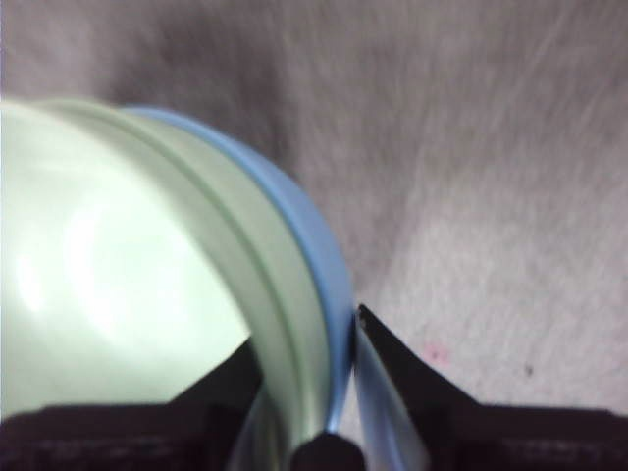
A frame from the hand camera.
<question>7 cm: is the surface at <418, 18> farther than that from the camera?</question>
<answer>Yes</answer>
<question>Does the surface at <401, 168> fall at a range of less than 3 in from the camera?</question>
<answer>No</answer>
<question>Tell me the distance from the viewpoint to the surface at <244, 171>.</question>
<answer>Looks like 11.1 cm.</answer>
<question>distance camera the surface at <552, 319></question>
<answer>It's about 18.2 cm away.</answer>
